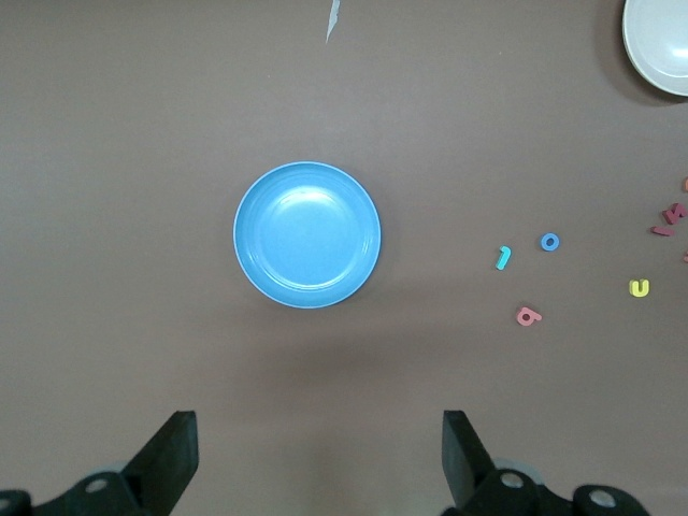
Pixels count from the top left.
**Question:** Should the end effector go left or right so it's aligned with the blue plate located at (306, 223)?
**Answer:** left

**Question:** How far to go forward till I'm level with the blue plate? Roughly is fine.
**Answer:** 0.42 m

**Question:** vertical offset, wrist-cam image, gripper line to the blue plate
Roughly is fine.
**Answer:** 0.08 m up

